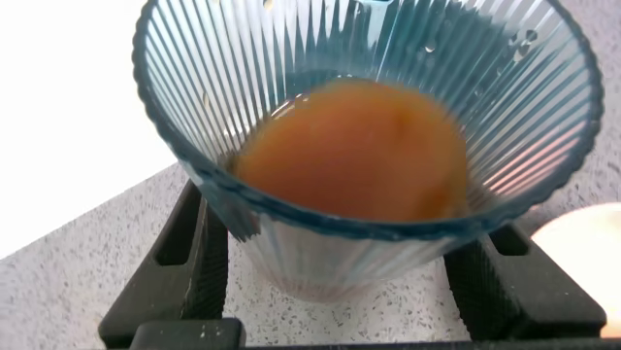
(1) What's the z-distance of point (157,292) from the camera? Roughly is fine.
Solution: around 7cm
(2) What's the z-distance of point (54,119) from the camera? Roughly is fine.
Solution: around 27cm
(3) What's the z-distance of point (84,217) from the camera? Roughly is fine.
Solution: around 35cm
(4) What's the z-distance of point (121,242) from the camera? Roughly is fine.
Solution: around 32cm
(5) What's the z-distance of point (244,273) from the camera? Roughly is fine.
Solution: around 27cm
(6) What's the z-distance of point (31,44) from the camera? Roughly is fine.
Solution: around 23cm
